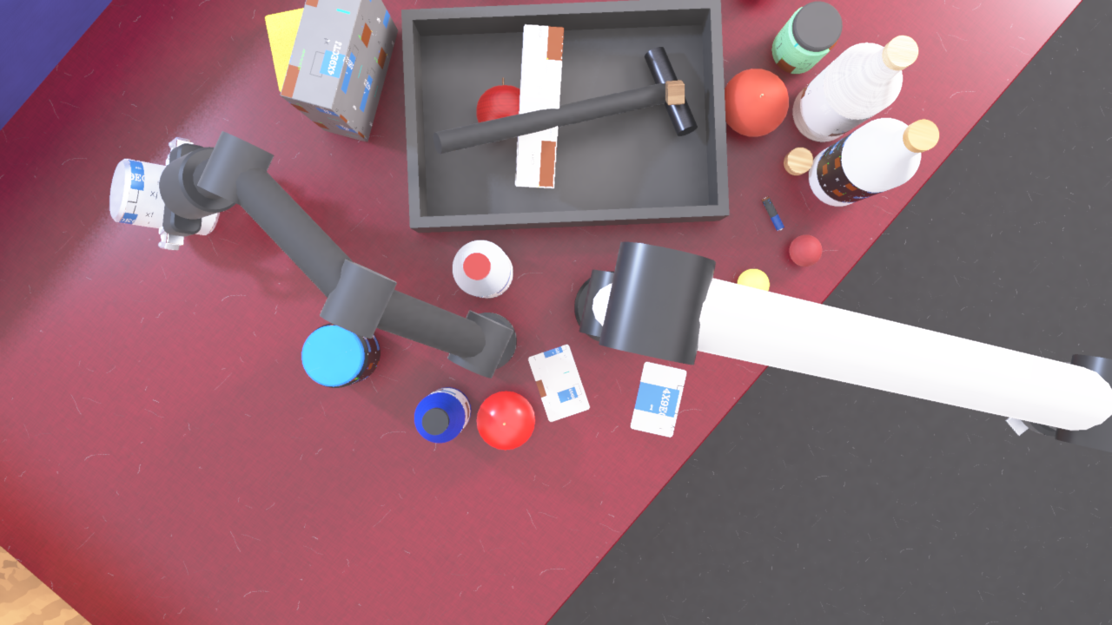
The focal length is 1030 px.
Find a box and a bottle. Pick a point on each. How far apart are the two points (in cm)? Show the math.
Box: at (340, 64), depth ≈ 109.3 cm
Bottle: at (482, 269), depth ≈ 112.3 cm
Gap across the image ≈ 26.1 cm
Depth gap = 112.3 − 109.3 = 3.0 cm
Total distance = √(gap across the image² + depth gap²) = √(26.1² + 3.0²) = 26.3 cm
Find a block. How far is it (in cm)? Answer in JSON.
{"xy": [675, 92], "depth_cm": 124.0}
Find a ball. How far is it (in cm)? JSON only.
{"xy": [805, 250], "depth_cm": 126.4}
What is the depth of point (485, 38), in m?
1.301
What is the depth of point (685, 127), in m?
1.256
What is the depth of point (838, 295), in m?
2.017
